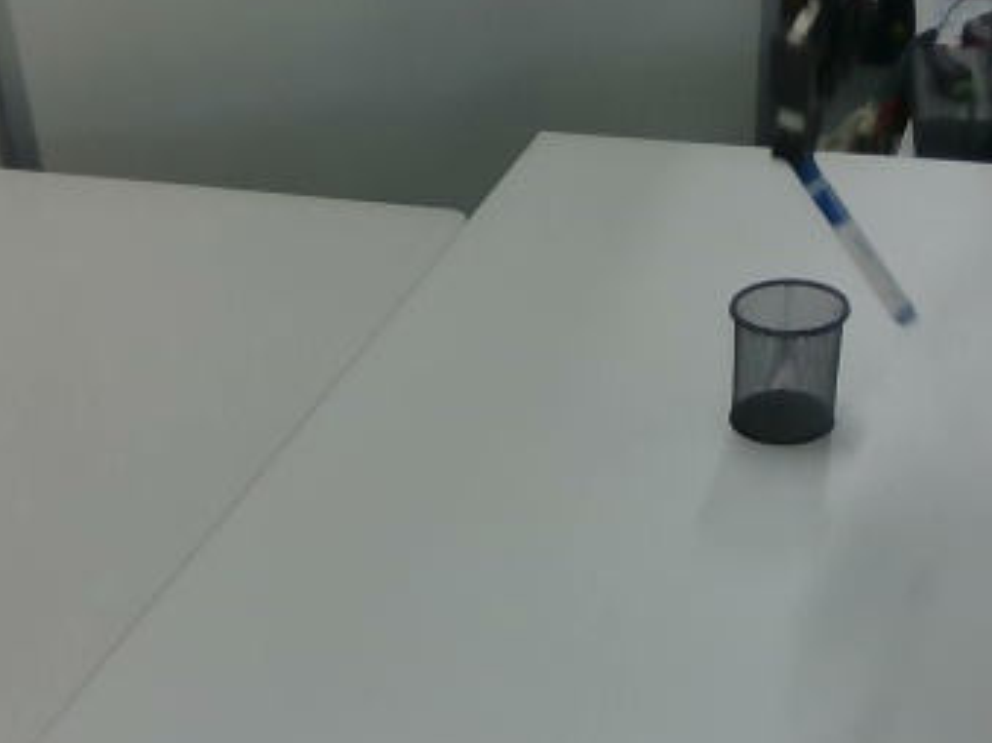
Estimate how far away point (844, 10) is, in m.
1.113
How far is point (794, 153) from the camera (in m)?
1.176
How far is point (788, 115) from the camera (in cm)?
116.0
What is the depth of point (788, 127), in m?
1.164
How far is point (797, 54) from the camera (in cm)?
109.3
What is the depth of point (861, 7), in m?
1.130
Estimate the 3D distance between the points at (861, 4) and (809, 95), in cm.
6.7
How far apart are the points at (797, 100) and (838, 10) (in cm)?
5.9
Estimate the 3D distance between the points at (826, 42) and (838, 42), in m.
0.008
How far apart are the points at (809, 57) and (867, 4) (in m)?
0.073
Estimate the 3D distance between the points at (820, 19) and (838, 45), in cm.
3.1
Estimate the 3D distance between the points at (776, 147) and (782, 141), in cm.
0.5
